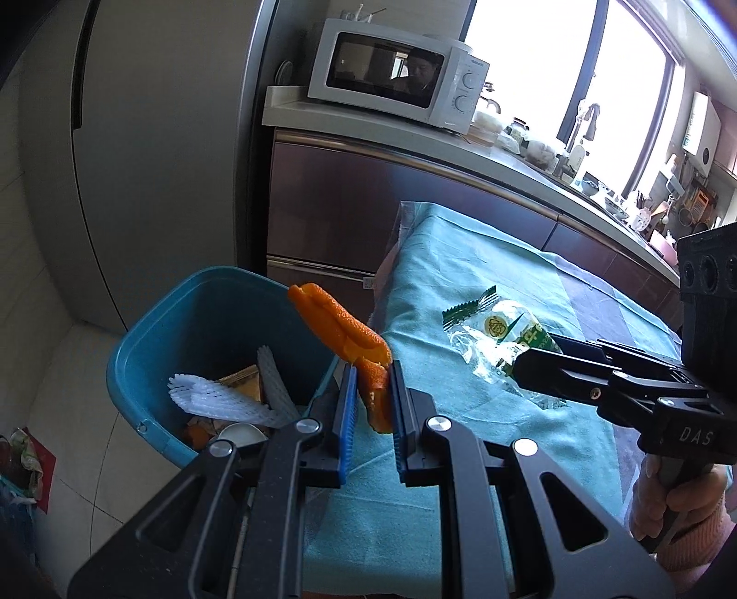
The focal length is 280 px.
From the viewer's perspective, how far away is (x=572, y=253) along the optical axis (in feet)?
2.258

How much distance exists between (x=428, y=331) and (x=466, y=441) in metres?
0.150

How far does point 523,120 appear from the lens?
0.955 m

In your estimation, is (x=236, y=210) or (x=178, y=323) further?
(x=236, y=210)

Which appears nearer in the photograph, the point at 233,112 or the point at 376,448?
the point at 376,448

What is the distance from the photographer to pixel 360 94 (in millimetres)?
596

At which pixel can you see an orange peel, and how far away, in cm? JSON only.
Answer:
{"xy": [342, 328], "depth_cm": 13.9}

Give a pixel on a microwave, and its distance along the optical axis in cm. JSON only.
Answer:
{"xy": [392, 87], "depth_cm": 58.8}

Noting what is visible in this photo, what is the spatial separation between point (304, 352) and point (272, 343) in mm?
45

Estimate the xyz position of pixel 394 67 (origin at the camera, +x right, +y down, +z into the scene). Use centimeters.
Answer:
(5.8, -59.2, 54.8)

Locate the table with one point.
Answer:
(482, 285)

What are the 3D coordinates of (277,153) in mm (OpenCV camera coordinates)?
(-197, -305, 521)

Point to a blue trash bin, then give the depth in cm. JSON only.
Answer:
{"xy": [151, 331], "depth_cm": 21.9}

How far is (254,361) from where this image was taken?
0.348m

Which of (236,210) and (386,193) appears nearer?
(236,210)

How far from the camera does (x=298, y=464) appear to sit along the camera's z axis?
0.210 feet

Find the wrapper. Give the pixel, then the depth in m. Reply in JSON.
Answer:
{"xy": [497, 331], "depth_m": 0.134}

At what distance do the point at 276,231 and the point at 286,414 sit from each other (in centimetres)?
48.9

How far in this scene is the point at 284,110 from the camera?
45.4cm

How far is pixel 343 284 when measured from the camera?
753 mm

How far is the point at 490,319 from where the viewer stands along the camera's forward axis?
0.453ft

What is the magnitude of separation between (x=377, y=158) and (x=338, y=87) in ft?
0.937
